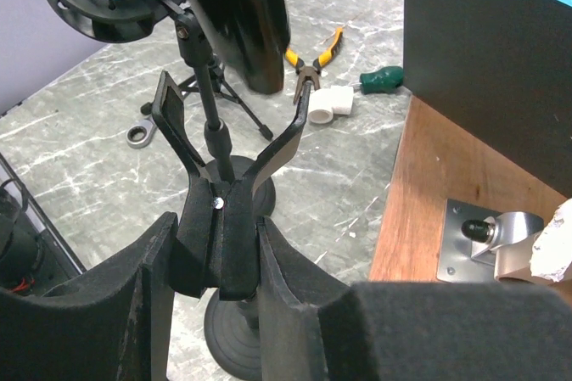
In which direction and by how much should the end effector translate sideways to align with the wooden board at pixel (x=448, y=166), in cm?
Right 27.1 cm
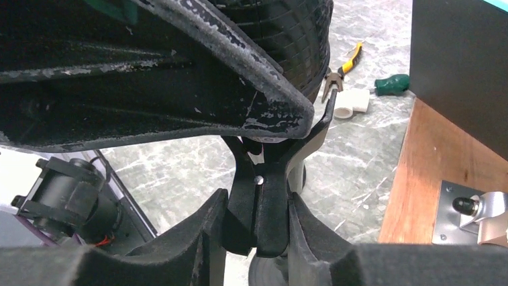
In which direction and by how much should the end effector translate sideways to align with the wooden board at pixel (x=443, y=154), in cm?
Right 27.4 cm
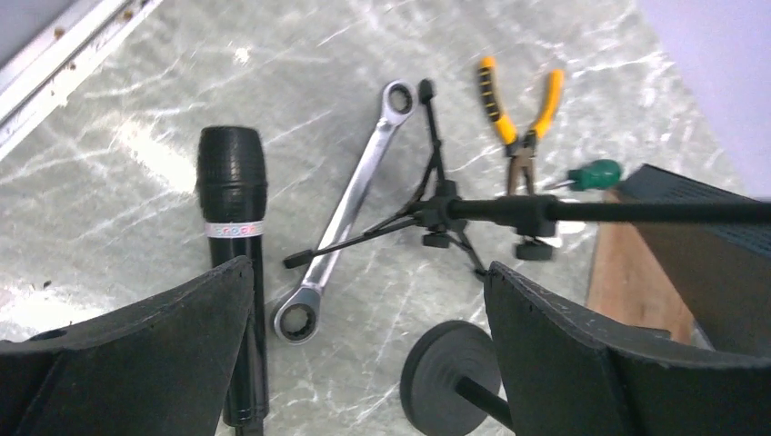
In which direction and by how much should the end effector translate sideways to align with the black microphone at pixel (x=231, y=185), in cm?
Left 9.1 cm
